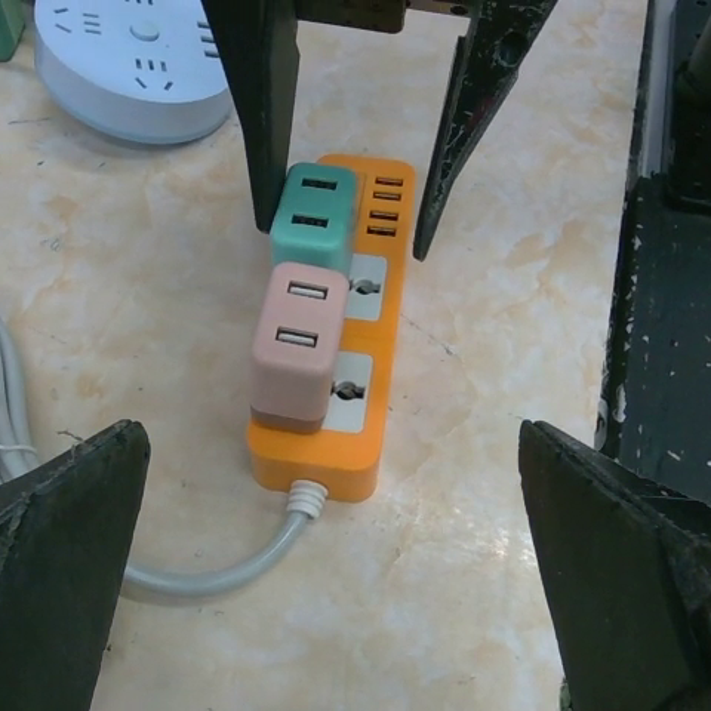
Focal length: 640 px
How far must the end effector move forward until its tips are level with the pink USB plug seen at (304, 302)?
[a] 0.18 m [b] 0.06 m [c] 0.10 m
b
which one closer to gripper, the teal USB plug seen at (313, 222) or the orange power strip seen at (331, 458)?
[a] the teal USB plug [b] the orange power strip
b
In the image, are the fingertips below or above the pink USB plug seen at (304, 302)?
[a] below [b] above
a
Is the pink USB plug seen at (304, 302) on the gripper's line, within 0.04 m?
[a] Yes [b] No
a
